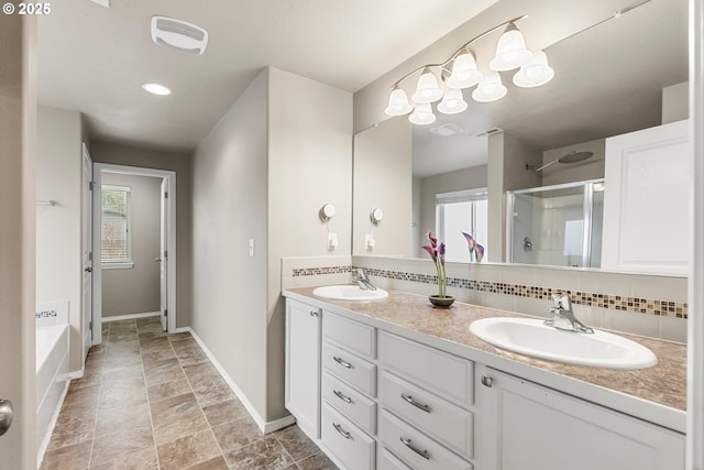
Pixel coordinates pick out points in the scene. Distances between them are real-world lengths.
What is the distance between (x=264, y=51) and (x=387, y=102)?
832 millimetres

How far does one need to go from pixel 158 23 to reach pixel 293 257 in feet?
4.82

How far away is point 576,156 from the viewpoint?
1346 mm

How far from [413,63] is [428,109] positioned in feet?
1.02

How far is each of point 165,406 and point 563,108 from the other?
122 inches

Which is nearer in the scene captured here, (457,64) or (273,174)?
(457,64)

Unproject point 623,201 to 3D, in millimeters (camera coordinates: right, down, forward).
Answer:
(1014, -123, 1218)

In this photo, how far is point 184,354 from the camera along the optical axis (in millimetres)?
3457

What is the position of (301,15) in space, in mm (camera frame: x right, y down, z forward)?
(-251, -1096, 1630)

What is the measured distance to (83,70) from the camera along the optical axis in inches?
85.3

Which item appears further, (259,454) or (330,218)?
(330,218)

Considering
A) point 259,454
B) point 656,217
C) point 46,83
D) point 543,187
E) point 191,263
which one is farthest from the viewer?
point 191,263

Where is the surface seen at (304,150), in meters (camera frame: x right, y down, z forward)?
(-0.33, -0.58, 2.25)

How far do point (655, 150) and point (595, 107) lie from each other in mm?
279

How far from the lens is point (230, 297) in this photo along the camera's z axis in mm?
2809

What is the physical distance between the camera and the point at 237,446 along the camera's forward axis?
6.48 feet

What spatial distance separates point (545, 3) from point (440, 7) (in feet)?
1.47

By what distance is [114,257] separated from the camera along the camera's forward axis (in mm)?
4793

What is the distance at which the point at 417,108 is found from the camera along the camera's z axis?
202 cm

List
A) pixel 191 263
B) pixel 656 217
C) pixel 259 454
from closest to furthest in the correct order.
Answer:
pixel 656 217 < pixel 259 454 < pixel 191 263

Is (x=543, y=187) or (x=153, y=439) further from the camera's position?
(x=153, y=439)

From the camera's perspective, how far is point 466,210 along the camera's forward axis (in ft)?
5.94

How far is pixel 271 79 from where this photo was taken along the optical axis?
83.3 inches
